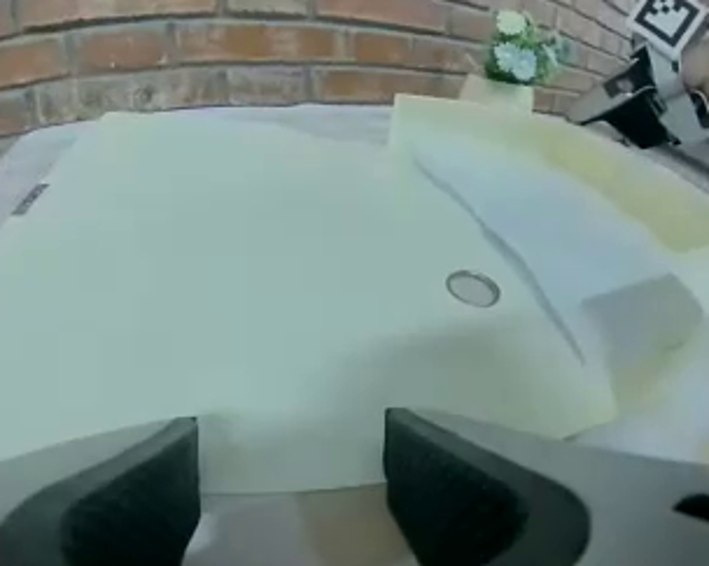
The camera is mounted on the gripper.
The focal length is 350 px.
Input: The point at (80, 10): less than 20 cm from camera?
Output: No
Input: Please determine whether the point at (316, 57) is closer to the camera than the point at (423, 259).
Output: No
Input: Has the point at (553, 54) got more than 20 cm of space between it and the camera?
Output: Yes
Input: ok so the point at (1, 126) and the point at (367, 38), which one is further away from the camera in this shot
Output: The point at (367, 38)
